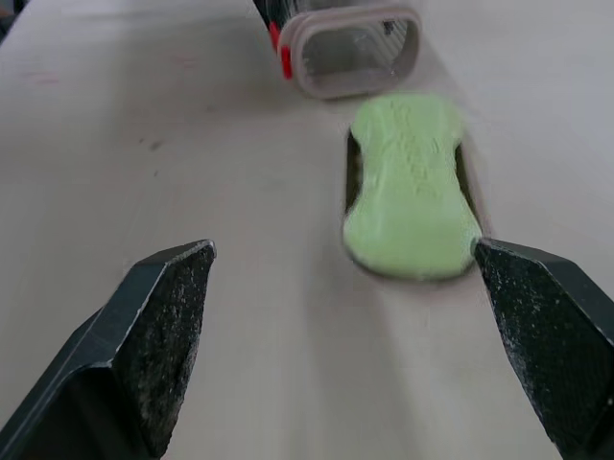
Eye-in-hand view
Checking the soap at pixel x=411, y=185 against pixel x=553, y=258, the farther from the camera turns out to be the soap at pixel x=411, y=185.
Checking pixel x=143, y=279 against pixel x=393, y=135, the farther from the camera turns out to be pixel x=393, y=135.
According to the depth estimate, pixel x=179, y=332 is 78 mm from the camera.
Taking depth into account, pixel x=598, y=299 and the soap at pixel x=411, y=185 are 92 mm apart.
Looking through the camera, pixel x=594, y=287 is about 67 mm away.
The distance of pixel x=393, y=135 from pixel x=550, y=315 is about 116 mm.
